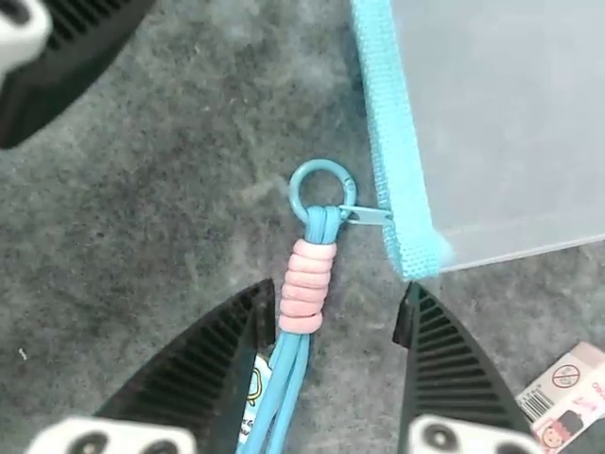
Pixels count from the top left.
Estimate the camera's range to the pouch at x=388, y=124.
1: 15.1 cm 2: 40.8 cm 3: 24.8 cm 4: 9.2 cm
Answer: 1: 15.1 cm
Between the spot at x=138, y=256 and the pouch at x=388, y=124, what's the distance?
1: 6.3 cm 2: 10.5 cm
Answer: 2: 10.5 cm
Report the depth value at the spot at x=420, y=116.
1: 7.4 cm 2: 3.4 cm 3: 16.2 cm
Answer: 3: 16.2 cm
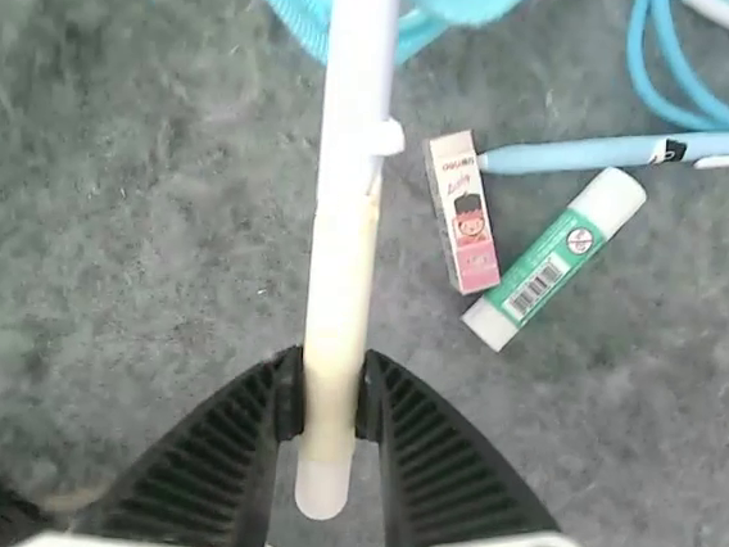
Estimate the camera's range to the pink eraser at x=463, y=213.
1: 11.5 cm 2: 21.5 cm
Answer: 2: 21.5 cm
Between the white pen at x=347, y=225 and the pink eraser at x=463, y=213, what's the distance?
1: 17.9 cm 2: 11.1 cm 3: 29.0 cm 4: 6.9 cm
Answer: 2: 11.1 cm
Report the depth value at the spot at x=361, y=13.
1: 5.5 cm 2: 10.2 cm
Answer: 2: 10.2 cm
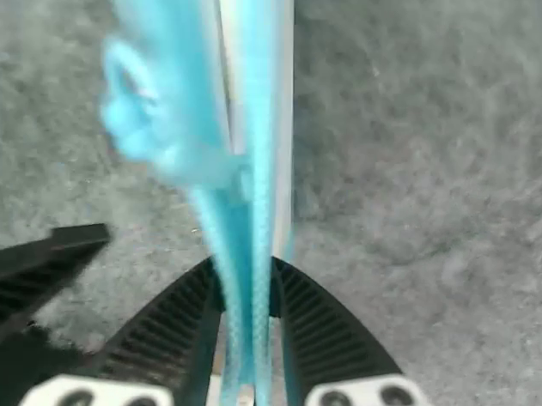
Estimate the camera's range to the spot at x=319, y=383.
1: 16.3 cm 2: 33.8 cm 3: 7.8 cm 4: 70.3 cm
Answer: 3: 7.8 cm
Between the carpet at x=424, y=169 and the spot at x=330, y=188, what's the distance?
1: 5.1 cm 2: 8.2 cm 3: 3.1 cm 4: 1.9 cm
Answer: 1: 5.1 cm
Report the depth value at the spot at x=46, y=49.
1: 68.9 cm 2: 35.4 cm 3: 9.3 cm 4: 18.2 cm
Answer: 4: 18.2 cm
